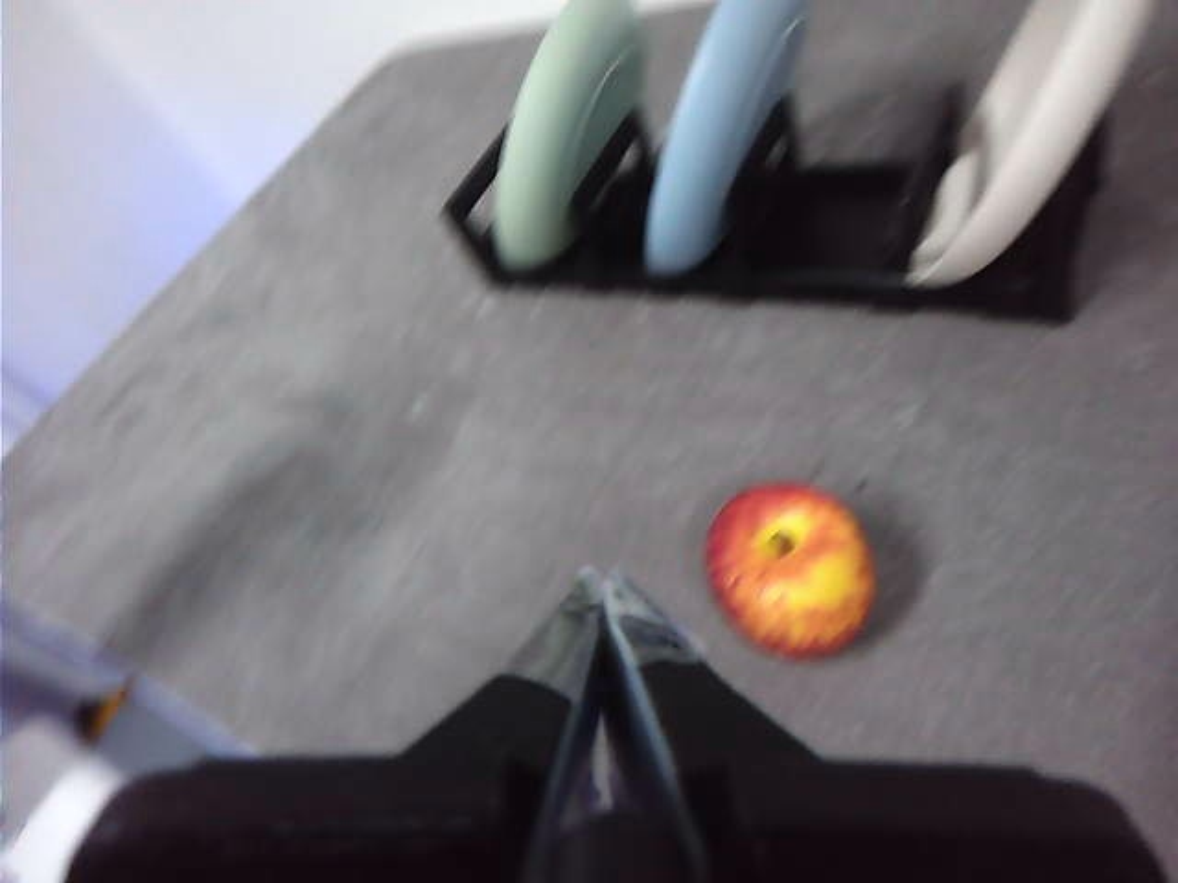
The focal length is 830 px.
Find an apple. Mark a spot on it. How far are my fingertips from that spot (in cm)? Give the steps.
Where the fingertips would meet: pixel (602, 598), depth ≈ 13.4 cm
Apple: pixel (792, 574), depth ≈ 33.5 cm
Ahead = object depth − fingertip depth = 33.5 − 13.4 = 20.1 cm
Right of the fingertips ≈ 7.6 cm
Down from the fingertips ≈ 2.9 cm
Distance = √(ahead² + right² + down²) = √(20.1² + 7.6² + 2.9²) = 21.7 cm
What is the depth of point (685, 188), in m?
0.428
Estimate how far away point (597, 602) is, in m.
0.121
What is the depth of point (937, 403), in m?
0.433
